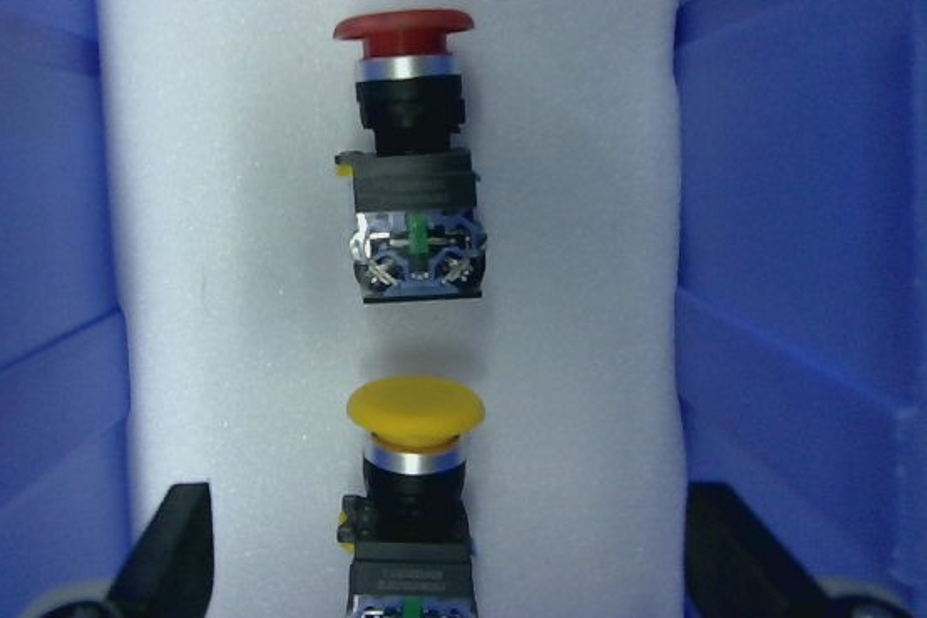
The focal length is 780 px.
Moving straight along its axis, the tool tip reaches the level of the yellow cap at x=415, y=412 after 2.0 inches.
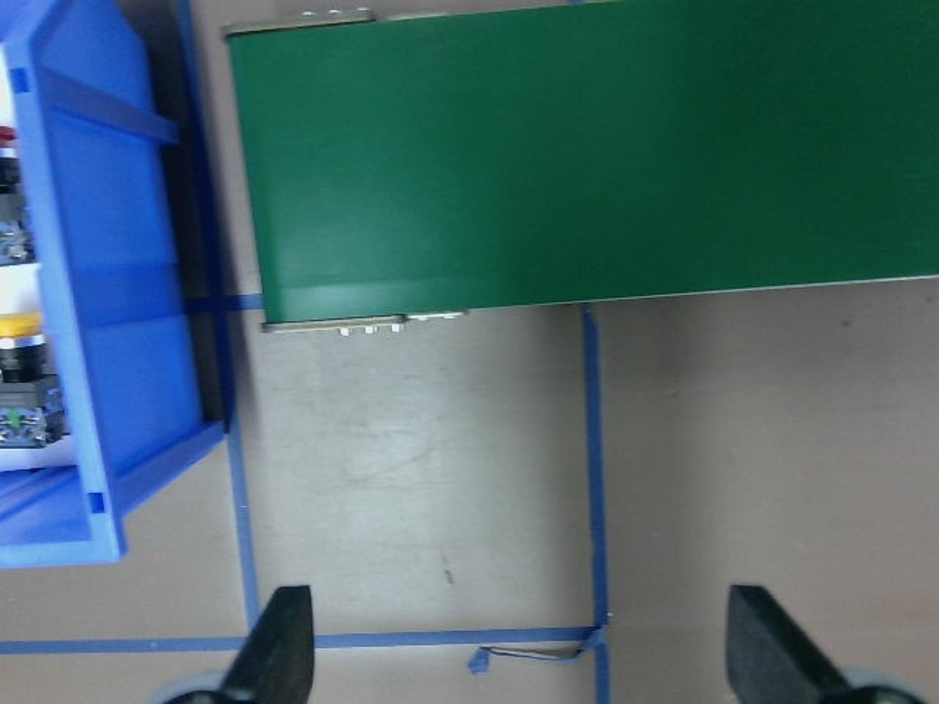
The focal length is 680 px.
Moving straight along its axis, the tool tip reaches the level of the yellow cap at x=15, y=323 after 9.3 inches.
